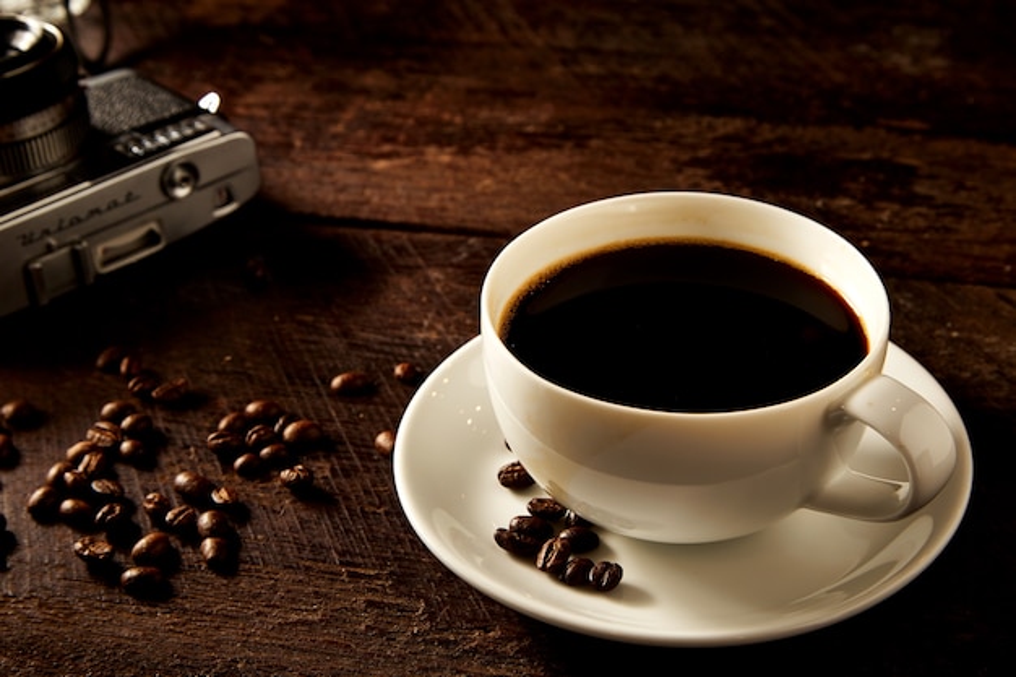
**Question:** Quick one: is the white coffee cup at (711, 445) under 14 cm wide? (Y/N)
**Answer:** Y.

